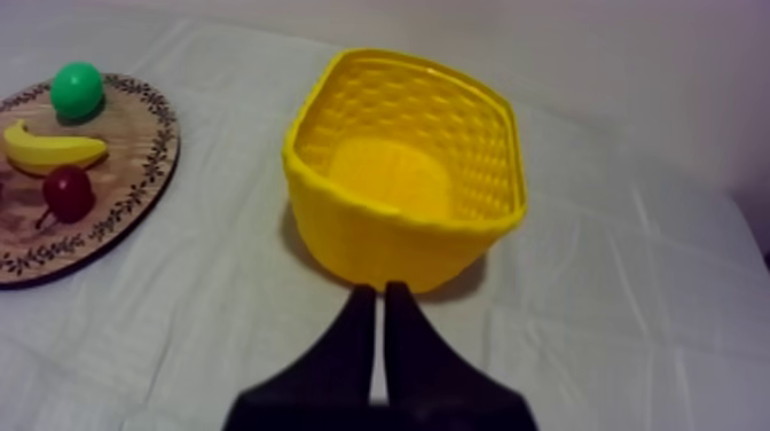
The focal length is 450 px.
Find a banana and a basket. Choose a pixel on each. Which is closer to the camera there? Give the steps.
Banana: pixel (38, 153), depth ~ 31.5 cm
Basket: pixel (405, 172), depth ~ 45.7 cm
Comparison: 31.5 < 45.7
Closer: banana
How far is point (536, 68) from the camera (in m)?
0.595
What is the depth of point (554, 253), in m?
0.438
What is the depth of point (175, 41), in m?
0.533
